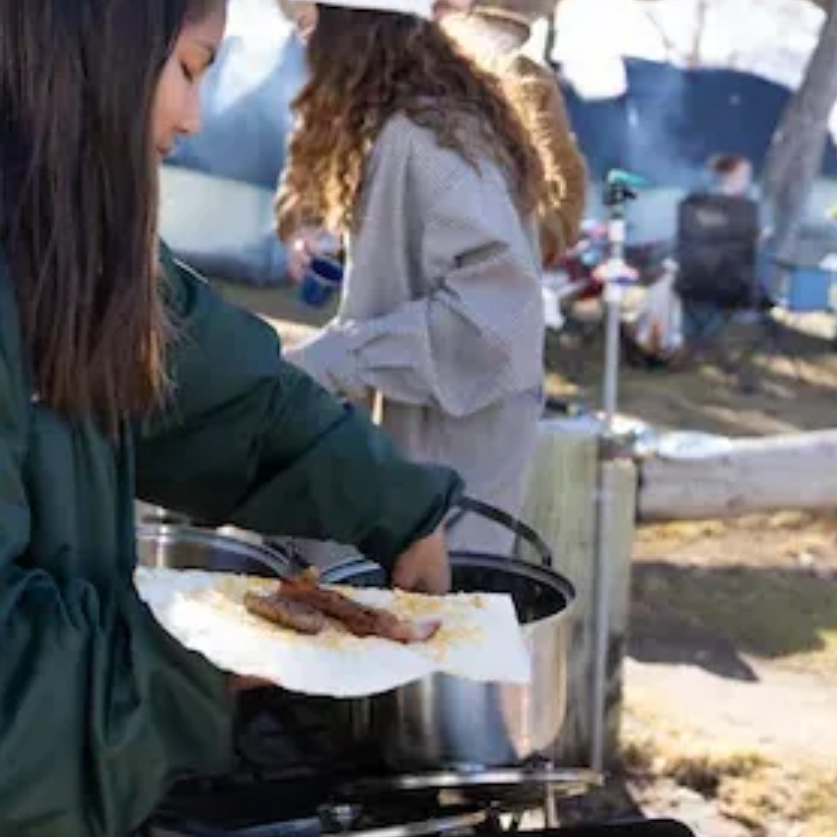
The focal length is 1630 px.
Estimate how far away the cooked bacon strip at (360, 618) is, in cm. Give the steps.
Edge pixels: (268, 594), (440, 627)
True span ~ 18.4 cm
Span in the image = sqrt((440 - 268)**2 + (627 - 594)**2) = 175 px
Distance = focal length * true span / span in the image = 1630 * 18.4 / 175 = 171.4 cm
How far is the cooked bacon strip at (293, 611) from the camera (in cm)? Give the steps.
Edge pixels: (243, 593), (332, 624)
True span ~ 9.5 cm
Span in the image = sqrt((332 - 243)**2 + (624 - 593)**2) = 94 px
Distance = focal length * true span / span in the image = 1630 * 9.5 / 94 = 164.7 cm
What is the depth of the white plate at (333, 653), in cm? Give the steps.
Edge pixels: (157, 621), (529, 648)
True span ~ 36.4 cm
Span in the image = sqrt((529 - 157)**2 + (648 - 621)**2) = 373 px
Distance = focal length * true span / span in the image = 1630 * 36.4 / 373 = 159.1 cm
